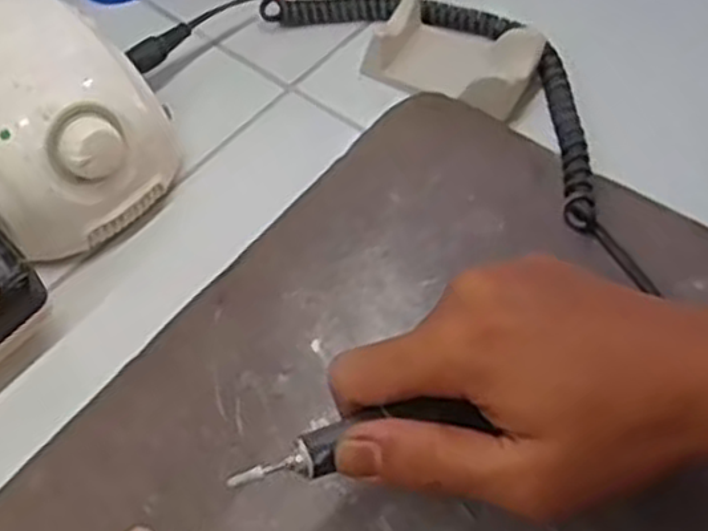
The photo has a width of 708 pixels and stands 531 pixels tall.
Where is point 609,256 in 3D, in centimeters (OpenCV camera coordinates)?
(12.1, -0.5, 44.9)

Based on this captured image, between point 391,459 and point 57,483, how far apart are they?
153 mm

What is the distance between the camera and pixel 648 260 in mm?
443

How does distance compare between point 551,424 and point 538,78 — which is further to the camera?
point 538,78

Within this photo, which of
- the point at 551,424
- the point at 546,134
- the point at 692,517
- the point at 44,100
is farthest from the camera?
the point at 546,134

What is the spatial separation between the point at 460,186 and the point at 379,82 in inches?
3.57

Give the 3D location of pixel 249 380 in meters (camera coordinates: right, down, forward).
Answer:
(-0.047, 0.051, 0.418)

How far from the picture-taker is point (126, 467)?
39.6 cm

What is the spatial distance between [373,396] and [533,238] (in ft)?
0.48

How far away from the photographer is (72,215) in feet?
1.43

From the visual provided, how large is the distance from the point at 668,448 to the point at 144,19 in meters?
0.40

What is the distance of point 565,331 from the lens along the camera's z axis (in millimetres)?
327

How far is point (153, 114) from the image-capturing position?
45.8 centimetres

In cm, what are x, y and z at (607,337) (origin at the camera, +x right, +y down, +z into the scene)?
(8.7, 2.4, 32.6)

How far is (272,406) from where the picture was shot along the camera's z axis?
0.41 metres

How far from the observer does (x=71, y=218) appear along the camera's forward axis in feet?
1.43

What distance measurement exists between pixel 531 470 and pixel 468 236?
16.1 centimetres

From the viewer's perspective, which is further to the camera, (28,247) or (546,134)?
(546,134)

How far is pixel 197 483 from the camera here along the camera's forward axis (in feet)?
1.28

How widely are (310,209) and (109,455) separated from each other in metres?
0.15

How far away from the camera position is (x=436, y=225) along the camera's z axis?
463 mm

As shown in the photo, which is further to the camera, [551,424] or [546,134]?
[546,134]

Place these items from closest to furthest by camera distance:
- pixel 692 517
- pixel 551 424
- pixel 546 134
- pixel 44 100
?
1. pixel 551 424
2. pixel 692 517
3. pixel 44 100
4. pixel 546 134
